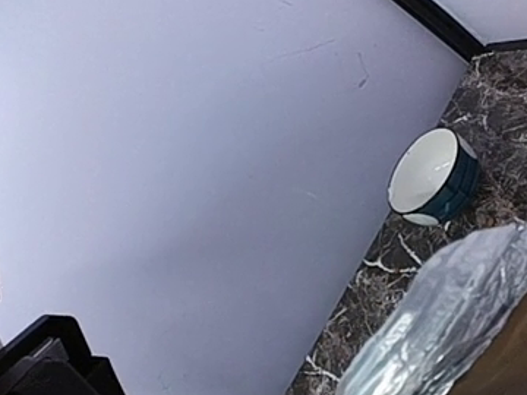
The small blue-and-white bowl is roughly 10.9 cm across.
